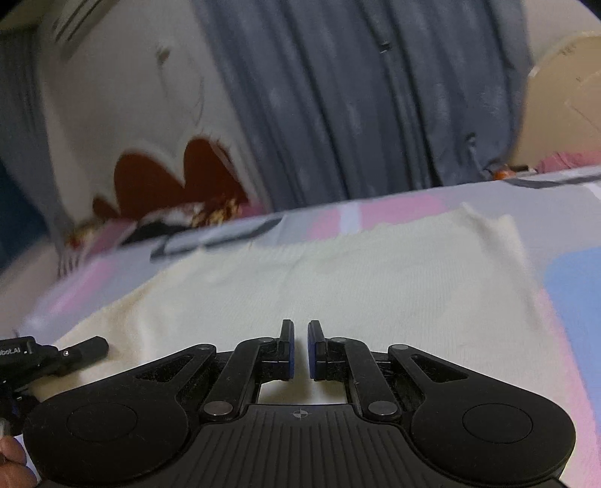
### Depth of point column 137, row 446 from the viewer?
I'd estimate 38 mm.

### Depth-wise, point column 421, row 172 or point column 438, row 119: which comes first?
Point column 438, row 119 is closer to the camera.

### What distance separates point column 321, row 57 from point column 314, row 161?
Close to 441 mm.

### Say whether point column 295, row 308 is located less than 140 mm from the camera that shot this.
no

